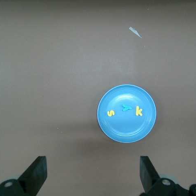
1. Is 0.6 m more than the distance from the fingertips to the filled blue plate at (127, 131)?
Yes.
